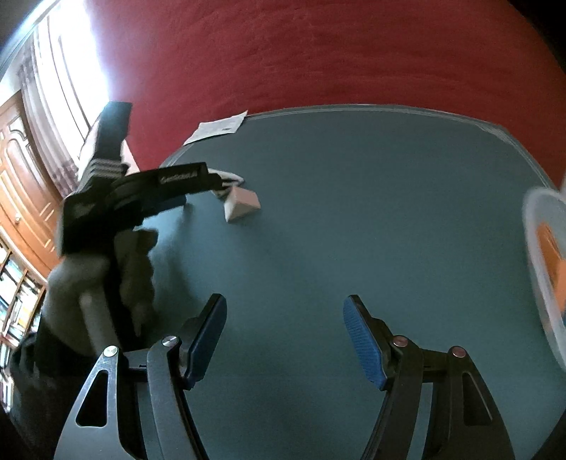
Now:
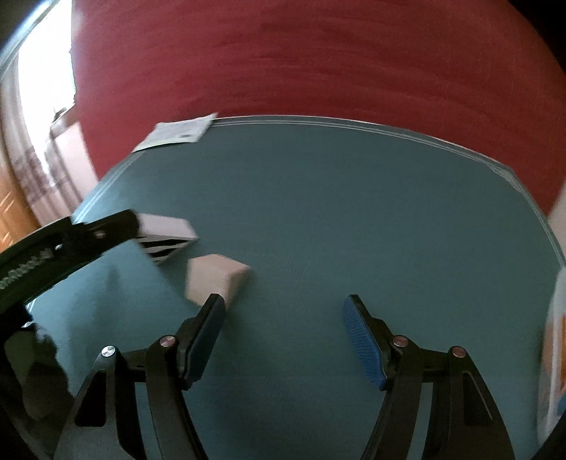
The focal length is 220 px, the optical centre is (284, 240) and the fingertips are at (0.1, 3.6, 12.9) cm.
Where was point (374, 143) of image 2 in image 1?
[373, 122]
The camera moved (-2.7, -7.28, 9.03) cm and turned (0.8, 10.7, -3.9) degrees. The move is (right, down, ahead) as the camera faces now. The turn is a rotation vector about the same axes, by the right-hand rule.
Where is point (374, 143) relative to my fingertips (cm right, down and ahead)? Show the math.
Match in image 1: (373, 122)
Lens distortion: too large to triangulate
Depth by eye ~ 25.7 cm
Right of the camera ~ 12.2 cm
Down from the camera ~ -13.1 cm
From the fingertips = (right, down, depth) - fingertips = (12.2, -13.1, 25.7) - (0.1, 3.6, 12.9) = (12.1, -16.7, 12.8) cm
If I closed now, would that point be between the fingertips? no
